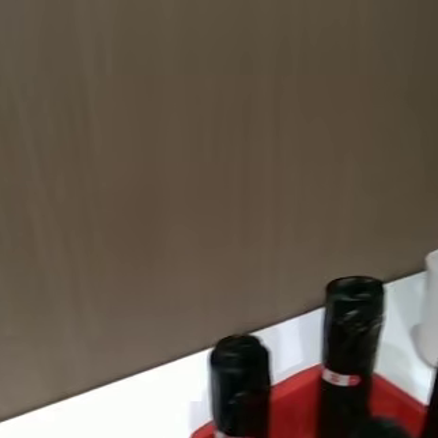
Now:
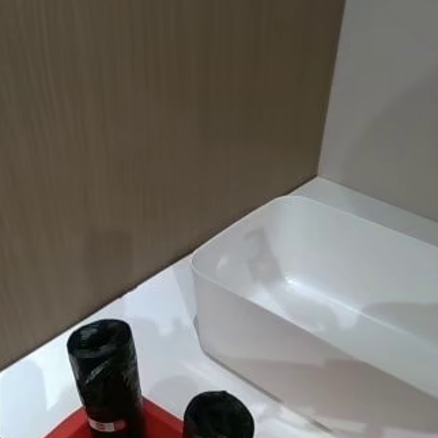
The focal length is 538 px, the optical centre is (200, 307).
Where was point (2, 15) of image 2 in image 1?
[301, 19]
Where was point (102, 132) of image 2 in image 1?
[356, 135]
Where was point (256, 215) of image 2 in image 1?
out of view
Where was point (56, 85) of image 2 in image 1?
[328, 85]
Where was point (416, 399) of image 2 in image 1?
out of view
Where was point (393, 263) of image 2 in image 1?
out of view
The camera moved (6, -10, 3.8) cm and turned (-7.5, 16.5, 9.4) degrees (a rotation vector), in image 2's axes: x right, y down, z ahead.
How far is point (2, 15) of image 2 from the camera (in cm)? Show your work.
Match in image 1: (301, 19)
Lens distortion: small
Corrected for the turn = (301, 19) rotated by (7.5, -16.5, -9.4) degrees = (88, -80)
Parallax in y = -80 - 15 = -95 px
Pixels from centre = -80 - 307 = -387 px
Depth = (focal length × move down - pixels from centre × move ahead) / parallax = (538 × (-10) - (-387) × 3.8) / (-95) = (-5380 - (-1470.6)) / (-95) = -3909.4 / (-95) = 41.2 cm
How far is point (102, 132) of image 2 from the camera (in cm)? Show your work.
Match in image 1: (356, 135)
Lens distortion: small
Corrected for the turn = (356, 135) rotated by (7.5, -16.5, -9.4) degrees = (165, 49)
Parallax in y = 49 - 132 = -83 px
Pixels from centre = 49 - 307 = -258 px
Depth = (focal length × move down - pixels from centre × move ahead) / parallax = (538 × (-10) - (-258) × 3.8) / (-83) = (-5380 - (-980.4)) / (-83) = -4399.6 / (-83) = 53.0 cm
